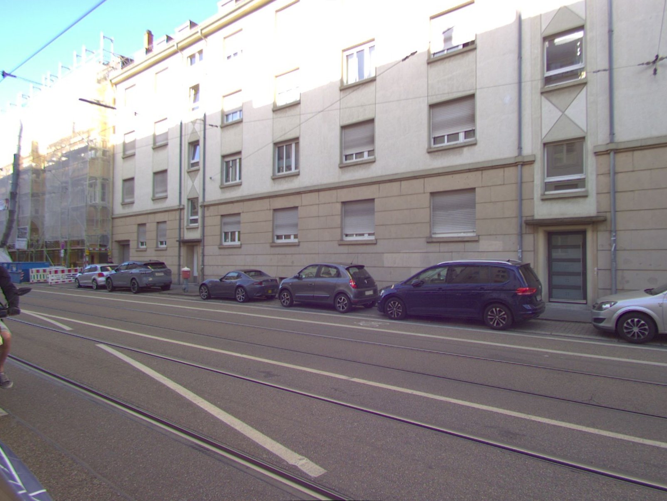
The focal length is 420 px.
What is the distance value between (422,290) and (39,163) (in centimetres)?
4237

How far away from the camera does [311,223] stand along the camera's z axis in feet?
61.8

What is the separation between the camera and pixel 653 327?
27.2ft

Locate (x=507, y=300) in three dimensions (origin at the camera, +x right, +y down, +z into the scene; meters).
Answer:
(4.13, 1.15, 9.89)

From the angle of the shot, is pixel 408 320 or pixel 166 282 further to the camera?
pixel 166 282

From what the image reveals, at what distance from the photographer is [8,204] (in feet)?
130

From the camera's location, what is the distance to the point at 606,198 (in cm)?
1201

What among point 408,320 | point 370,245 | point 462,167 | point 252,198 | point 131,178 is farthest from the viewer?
point 131,178

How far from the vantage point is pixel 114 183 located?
3056 cm

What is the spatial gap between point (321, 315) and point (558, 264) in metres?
7.68

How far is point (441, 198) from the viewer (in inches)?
601

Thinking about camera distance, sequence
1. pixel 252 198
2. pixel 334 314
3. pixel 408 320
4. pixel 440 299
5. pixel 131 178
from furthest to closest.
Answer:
pixel 131 178
pixel 252 198
pixel 334 314
pixel 408 320
pixel 440 299

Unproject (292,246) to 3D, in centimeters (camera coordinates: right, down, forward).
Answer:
(-192, -16, 1945)

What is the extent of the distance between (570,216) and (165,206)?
22.5 meters

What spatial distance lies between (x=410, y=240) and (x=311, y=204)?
5246mm

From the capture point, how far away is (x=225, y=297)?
16.6 meters

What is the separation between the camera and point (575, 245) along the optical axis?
12.9m

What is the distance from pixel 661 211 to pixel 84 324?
15.0 metres

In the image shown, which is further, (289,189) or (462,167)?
(289,189)

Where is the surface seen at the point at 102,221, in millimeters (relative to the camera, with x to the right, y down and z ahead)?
(-16738, -2008, 30199)

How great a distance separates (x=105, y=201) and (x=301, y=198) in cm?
1937

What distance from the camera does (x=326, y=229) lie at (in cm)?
1830
